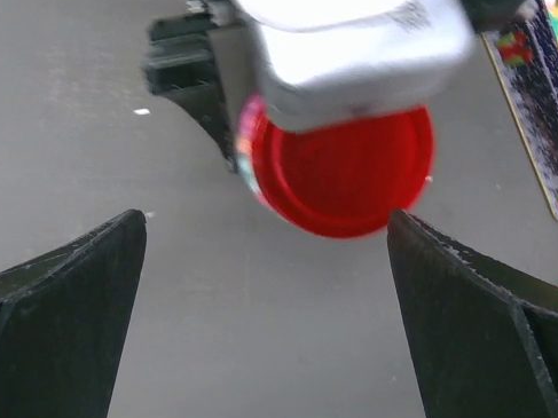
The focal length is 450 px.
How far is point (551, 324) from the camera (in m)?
0.065
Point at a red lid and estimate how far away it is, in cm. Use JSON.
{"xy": [337, 179], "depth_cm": 15.5}
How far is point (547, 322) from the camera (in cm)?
6.6
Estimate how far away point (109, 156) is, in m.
0.265
